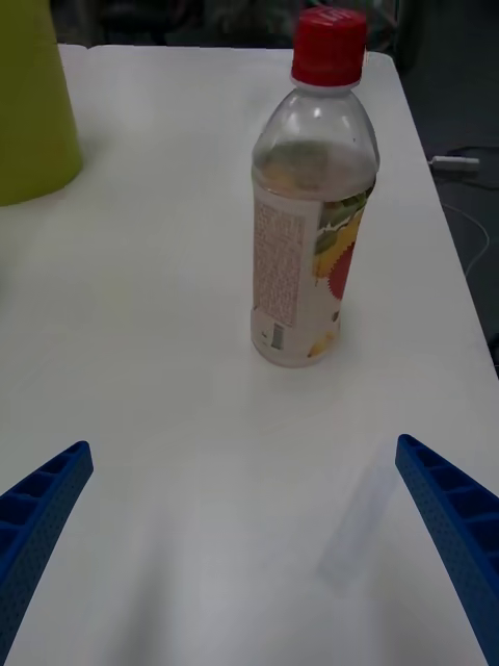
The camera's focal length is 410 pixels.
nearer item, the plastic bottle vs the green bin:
The plastic bottle.
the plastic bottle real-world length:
8 inches.
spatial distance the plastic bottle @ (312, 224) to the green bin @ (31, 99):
14 inches.
